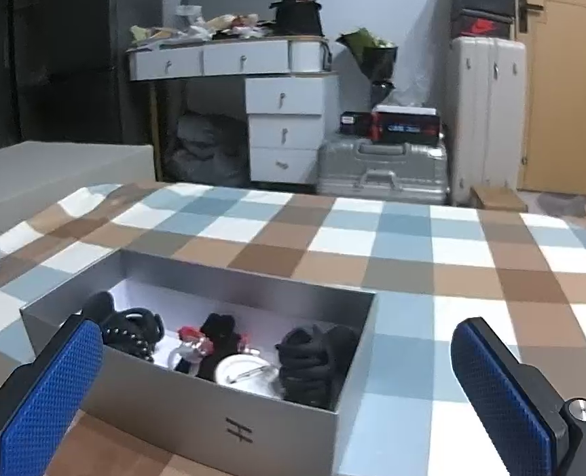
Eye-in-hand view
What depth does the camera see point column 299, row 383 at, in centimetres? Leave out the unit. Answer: 21.0
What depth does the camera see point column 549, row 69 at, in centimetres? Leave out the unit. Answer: 170.9
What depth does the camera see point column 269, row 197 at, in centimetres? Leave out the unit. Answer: 58.0
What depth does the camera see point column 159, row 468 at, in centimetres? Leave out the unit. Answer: 18.4
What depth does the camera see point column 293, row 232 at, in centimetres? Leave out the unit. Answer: 47.1
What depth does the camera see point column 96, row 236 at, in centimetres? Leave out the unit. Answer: 45.4
